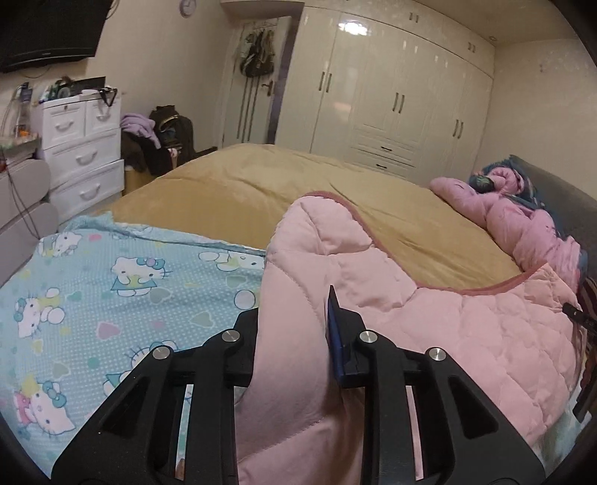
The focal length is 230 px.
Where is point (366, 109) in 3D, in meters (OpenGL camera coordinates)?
(0.718, 1.362, -2.092)

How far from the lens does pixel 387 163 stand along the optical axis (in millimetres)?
2355

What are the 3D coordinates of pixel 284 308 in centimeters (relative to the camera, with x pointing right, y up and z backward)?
(-0.6, -3.0, -9.3)

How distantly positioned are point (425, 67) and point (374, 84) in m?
0.69

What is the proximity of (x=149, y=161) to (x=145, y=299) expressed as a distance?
1.29 metres

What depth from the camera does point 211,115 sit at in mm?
2643

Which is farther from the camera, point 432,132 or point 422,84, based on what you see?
point 432,132

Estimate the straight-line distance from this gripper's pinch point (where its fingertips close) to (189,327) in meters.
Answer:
0.20

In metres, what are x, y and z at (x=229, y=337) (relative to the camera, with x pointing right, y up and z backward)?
(-0.025, -0.036, -0.075)

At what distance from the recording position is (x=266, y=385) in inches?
2.65

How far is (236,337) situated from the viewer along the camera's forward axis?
2.99 inches

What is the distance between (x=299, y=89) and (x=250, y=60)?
0.87m

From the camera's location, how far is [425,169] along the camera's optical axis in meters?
2.31

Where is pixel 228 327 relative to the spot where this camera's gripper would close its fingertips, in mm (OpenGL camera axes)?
(-91, -83, -146)

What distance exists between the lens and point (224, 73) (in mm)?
2433

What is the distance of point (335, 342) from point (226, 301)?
0.856 ft

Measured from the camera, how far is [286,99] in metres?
2.13

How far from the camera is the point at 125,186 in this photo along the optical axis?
3.697 ft

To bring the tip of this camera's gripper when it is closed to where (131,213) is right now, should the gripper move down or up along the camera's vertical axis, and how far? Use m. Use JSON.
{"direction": "up", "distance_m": 0.092}

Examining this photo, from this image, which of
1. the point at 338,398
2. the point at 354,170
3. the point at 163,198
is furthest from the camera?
the point at 354,170

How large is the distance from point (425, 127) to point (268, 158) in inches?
79.66

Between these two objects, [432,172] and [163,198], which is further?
[432,172]

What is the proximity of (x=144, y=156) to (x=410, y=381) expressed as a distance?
155.3 centimetres

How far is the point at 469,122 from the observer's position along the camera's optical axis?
1921mm

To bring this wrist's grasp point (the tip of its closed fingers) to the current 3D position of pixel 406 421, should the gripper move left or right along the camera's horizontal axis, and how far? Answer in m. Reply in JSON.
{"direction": "right", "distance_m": 0.028}

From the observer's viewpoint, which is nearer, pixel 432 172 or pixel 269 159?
pixel 269 159

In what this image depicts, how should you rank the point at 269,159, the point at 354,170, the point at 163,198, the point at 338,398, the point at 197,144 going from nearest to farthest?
the point at 338,398 < the point at 163,198 < the point at 269,159 < the point at 354,170 < the point at 197,144
